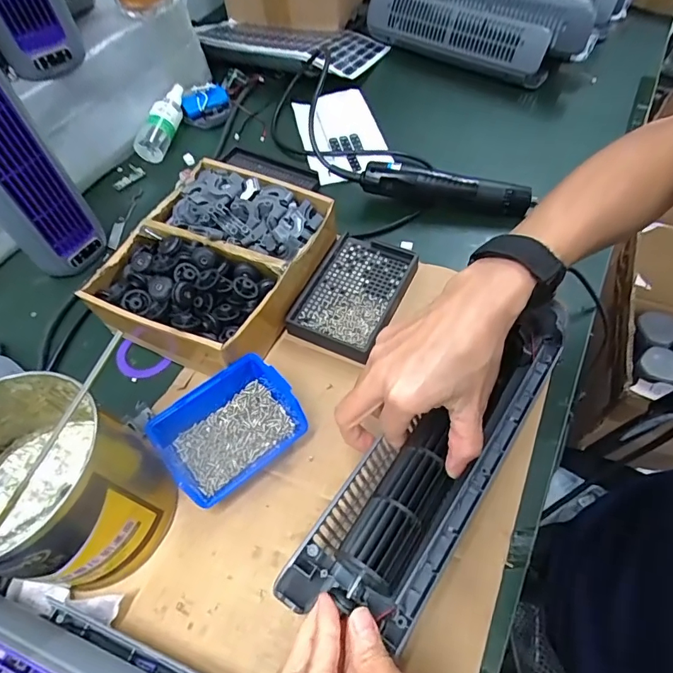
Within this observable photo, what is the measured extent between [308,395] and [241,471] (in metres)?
0.093

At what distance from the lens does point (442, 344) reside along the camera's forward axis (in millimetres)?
287

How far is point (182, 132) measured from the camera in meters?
0.692

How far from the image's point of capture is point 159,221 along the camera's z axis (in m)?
0.480

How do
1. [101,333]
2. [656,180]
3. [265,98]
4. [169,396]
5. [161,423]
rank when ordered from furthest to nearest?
[265,98] → [101,333] → [169,396] → [161,423] → [656,180]

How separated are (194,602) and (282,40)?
30.54 inches

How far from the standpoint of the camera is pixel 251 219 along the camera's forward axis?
462mm

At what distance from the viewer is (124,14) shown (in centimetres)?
61.8

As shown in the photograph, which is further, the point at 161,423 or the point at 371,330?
the point at 371,330

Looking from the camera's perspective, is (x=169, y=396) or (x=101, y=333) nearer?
(x=169, y=396)

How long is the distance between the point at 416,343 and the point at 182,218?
309mm

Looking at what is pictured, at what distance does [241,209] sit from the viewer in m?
0.463

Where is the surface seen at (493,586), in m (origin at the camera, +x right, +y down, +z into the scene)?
(0.116, 0.185, 0.335)

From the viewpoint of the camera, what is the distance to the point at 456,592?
1.090 feet

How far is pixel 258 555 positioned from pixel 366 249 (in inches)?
12.66

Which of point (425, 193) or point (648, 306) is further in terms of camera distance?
point (648, 306)

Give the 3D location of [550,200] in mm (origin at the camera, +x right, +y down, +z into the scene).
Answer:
(154, -98, 328)

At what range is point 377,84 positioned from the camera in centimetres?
87.6

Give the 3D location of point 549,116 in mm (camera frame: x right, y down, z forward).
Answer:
(366, -379, 786)

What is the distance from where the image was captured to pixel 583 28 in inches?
29.12

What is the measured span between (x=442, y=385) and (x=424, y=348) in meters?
0.026

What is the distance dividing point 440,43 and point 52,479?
846 millimetres

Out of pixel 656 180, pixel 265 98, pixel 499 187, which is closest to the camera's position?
pixel 656 180
